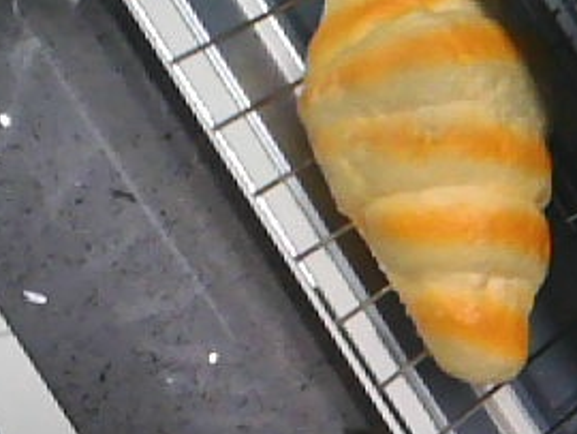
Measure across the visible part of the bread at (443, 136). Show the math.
Actual size ≈ 6.6 cm
Opposite edges: (338, 202), (534, 80)
Size in the image = √((534 − 338)² + (202 − 80)²) = 231 px
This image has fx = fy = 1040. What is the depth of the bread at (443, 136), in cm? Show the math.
Distance from the camera = focal length × actual size / size in the image = 1040 × 6.6 / 231 = 29.7 cm
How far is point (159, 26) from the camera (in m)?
0.31
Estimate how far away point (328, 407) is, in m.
0.38
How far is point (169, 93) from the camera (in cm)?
38.0
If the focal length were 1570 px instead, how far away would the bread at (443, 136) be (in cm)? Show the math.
Distance from the camera = focal length × actual size / size in the image = 1570 × 6.6 / 231 = 44.9 cm
